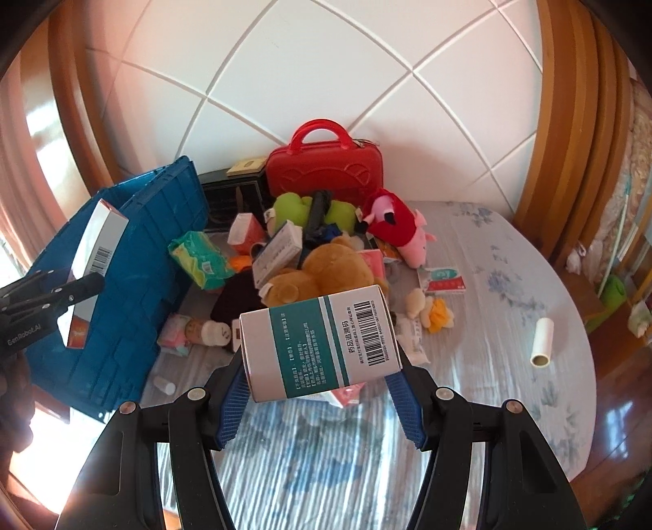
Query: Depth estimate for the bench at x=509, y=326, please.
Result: Approximately 42.0 centimeters.
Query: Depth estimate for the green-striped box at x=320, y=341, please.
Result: Approximately 9.1 centimeters.
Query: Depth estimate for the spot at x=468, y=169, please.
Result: Approximately 66.1 centimeters.
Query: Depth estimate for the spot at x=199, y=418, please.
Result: Approximately 6.2 centimeters.
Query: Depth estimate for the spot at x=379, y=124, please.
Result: Approximately 61.1 centimeters.
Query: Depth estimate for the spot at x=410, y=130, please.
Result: Approximately 60.8 centimeters.
